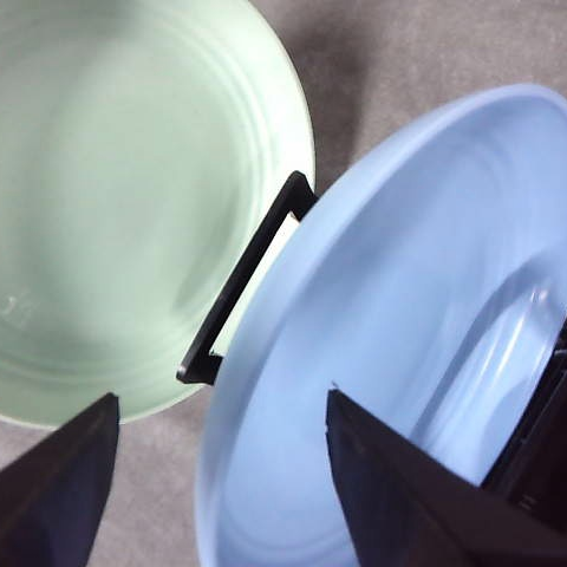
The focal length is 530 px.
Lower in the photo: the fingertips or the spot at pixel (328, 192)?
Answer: The fingertips are lower in the photo.
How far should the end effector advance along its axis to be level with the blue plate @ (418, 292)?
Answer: In the pointing direction, the distance still to close between the jaws and the blue plate @ (418, 292) is 7.7 centimeters.
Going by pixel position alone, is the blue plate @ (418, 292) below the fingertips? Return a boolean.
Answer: False.
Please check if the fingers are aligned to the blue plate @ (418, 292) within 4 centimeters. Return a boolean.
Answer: False
